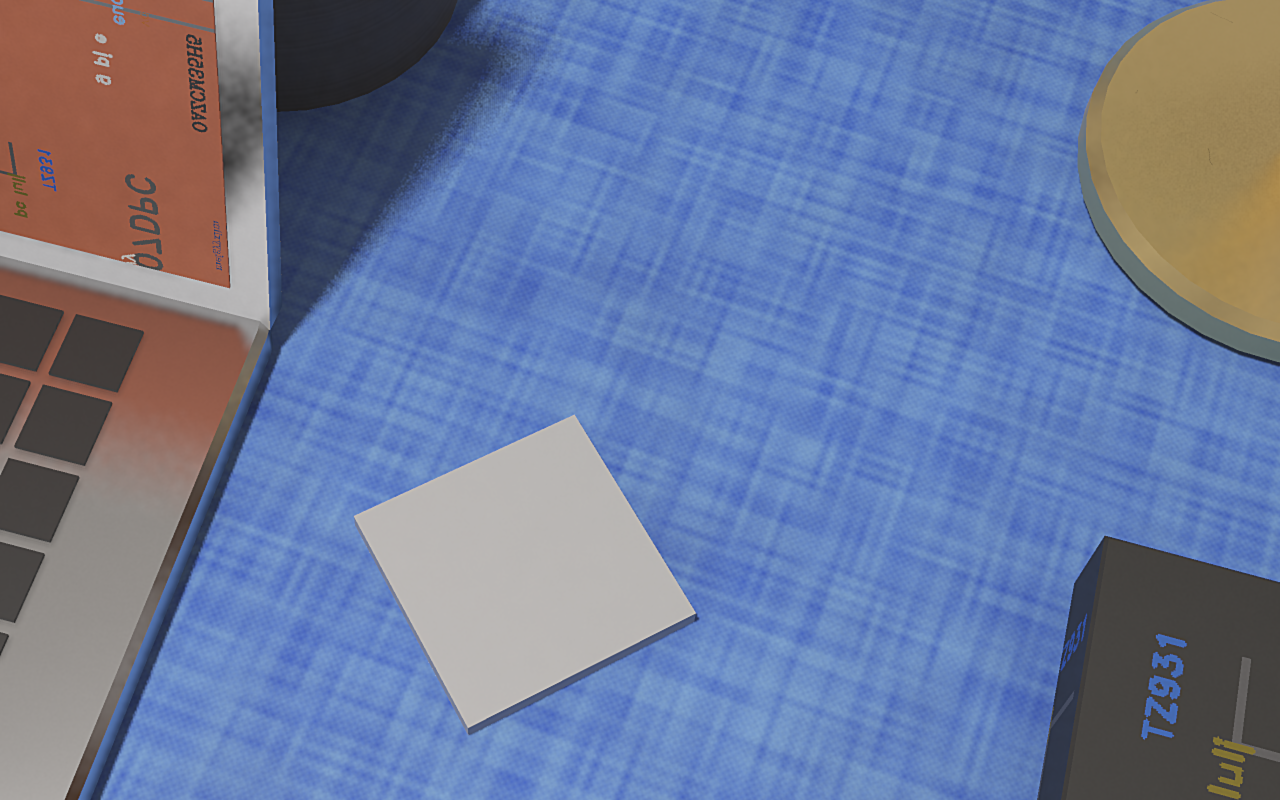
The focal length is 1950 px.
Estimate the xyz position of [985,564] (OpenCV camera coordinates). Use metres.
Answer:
(0.078, 0.037, 0.438)

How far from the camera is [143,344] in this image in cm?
43.7

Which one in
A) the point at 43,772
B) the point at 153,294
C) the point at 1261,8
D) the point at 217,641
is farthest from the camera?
the point at 1261,8

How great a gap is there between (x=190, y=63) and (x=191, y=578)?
0.112 metres

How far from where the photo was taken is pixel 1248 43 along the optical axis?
1.637ft

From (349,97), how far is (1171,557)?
228 mm

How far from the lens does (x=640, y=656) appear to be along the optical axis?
1.383ft

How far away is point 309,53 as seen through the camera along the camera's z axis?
0.469 meters

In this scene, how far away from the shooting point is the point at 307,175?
477 millimetres

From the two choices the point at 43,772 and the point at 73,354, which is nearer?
the point at 43,772

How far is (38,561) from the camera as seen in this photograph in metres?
0.409

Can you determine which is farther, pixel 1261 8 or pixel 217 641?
pixel 1261 8

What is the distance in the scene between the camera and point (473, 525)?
0.429 metres

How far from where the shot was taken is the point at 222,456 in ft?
1.413

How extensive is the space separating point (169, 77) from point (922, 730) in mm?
208

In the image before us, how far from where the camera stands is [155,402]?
0.431 meters

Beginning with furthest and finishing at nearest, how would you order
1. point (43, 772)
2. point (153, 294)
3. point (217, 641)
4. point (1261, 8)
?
point (1261, 8) > point (153, 294) > point (217, 641) > point (43, 772)

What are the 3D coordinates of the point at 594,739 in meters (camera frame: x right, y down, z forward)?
(-0.010, 0.072, 0.412)

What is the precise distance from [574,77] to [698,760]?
0.600 feet

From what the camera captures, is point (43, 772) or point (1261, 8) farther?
point (1261, 8)

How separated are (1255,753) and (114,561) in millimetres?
239

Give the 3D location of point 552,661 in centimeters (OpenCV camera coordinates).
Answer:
(-1.9, 5.6, 41.5)

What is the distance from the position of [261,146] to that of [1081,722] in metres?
0.205
